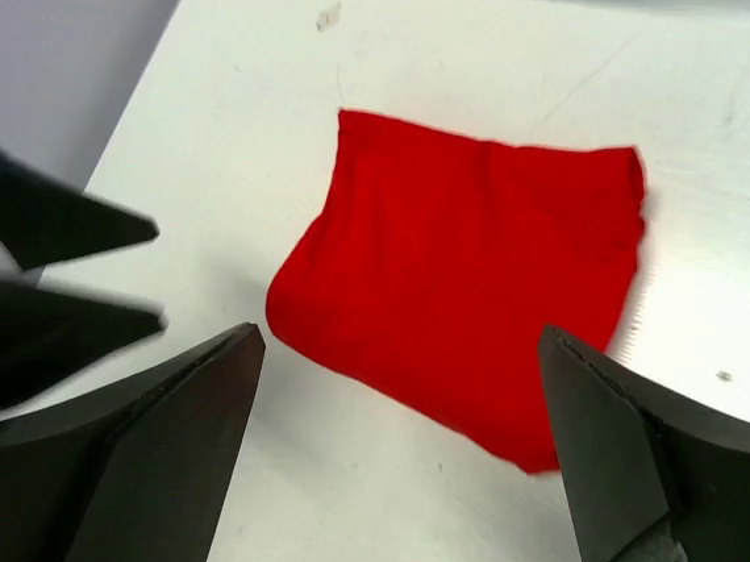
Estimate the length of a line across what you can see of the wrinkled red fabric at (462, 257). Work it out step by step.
Physical size ≈ 19.6 cm
Edges: (404, 403), (508, 145)
Apparent size = √((508 − 404)² + (403 − 145)²) = 278 px
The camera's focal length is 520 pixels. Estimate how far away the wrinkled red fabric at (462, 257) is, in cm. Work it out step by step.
Distance from the camera = focal length × physical size ÷ apparent size = 520 × 19.6 ÷ 278 = 36.7 cm
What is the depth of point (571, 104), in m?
0.379
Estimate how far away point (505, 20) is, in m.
0.424
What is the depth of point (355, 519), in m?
0.378
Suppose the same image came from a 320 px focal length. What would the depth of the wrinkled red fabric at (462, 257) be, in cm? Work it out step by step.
Distance from the camera = focal length × physical size ÷ apparent size = 320 × 19.6 ÷ 278 = 22.6 cm
